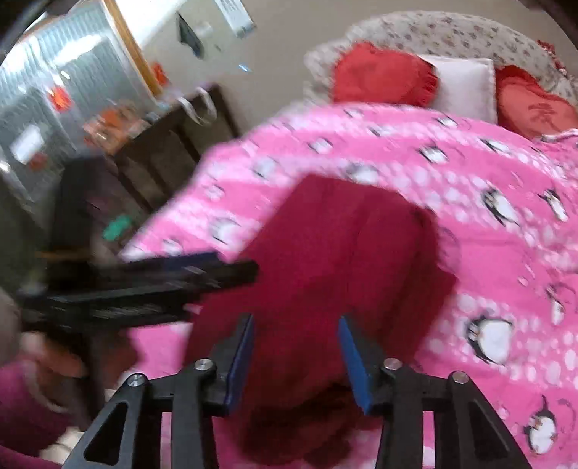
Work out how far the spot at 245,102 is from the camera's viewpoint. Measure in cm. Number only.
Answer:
159.8
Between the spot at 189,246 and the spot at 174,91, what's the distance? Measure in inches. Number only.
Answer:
75.0
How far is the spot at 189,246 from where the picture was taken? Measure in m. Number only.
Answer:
0.372
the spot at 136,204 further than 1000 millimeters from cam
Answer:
Yes.
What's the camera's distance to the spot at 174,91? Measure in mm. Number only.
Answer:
1560
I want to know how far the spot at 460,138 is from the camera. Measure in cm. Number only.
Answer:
24.8
